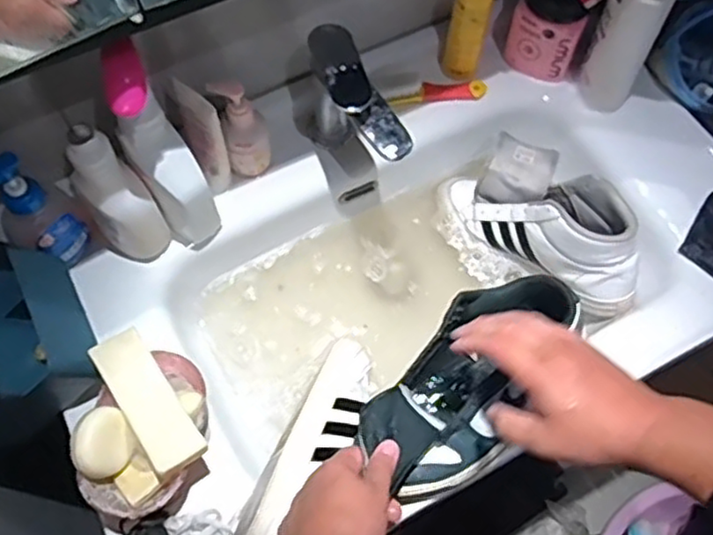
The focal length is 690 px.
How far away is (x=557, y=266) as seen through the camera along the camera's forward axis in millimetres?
808

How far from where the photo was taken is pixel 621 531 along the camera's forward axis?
3.453 feet

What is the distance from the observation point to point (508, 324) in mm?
562

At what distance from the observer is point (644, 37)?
2.561ft

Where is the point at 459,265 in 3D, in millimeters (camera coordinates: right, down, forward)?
(130, -3, 869)

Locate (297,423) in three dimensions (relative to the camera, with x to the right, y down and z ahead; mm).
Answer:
(-58, 154, 679)

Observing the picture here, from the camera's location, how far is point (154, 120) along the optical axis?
0.653m

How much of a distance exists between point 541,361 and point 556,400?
1.23 inches

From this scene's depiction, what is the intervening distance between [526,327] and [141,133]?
401 millimetres

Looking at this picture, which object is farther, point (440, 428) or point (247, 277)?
point (247, 277)

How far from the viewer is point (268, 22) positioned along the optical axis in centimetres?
81.6

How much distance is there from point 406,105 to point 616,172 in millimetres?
277

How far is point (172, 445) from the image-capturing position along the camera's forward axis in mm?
614

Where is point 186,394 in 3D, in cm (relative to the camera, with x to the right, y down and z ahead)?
(-16.1, 12.0, 65.1)

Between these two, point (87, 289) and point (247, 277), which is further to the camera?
point (247, 277)

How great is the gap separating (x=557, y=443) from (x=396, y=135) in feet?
1.142

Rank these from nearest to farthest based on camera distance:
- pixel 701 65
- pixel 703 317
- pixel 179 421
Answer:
pixel 179 421 → pixel 703 317 → pixel 701 65

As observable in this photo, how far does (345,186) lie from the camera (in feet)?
2.818

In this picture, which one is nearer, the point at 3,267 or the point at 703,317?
the point at 3,267

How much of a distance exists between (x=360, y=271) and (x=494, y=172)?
207mm

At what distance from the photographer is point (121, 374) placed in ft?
2.103

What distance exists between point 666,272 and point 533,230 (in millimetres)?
164

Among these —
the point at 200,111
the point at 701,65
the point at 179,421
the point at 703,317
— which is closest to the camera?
the point at 179,421
